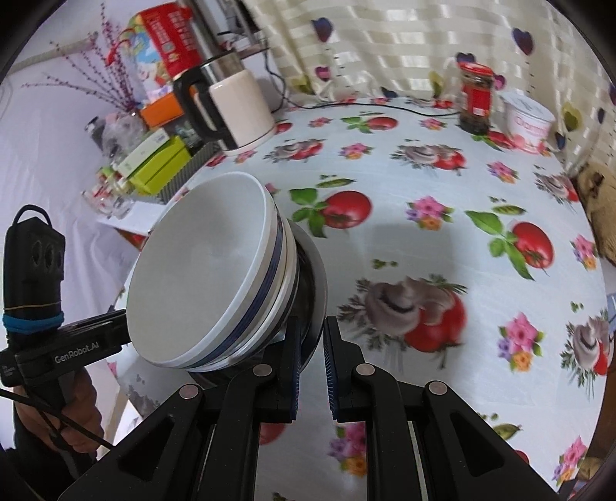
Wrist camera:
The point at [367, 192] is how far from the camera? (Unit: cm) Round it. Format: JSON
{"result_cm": 29}
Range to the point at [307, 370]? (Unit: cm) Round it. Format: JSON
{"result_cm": 20}
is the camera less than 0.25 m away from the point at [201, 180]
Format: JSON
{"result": false}
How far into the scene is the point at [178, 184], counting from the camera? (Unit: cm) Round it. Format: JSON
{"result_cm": 49}
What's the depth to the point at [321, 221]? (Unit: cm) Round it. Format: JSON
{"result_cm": 29}
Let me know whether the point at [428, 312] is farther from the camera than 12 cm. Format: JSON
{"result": true}
